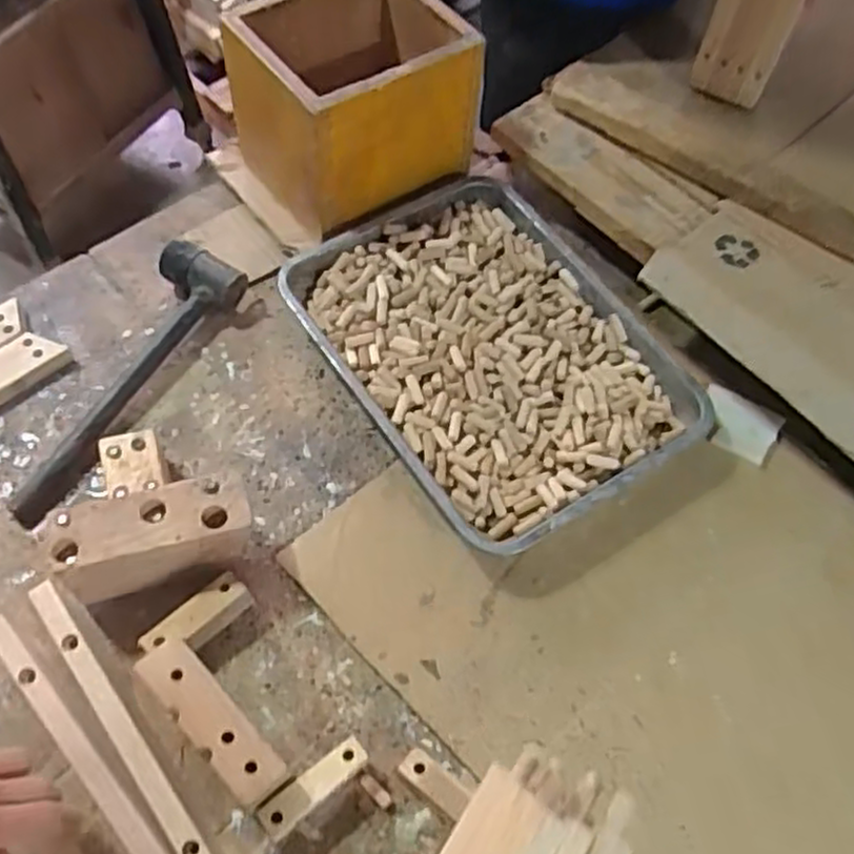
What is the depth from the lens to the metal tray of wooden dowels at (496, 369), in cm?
80.6
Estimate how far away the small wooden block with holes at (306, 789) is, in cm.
63.2
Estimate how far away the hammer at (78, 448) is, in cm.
77.3
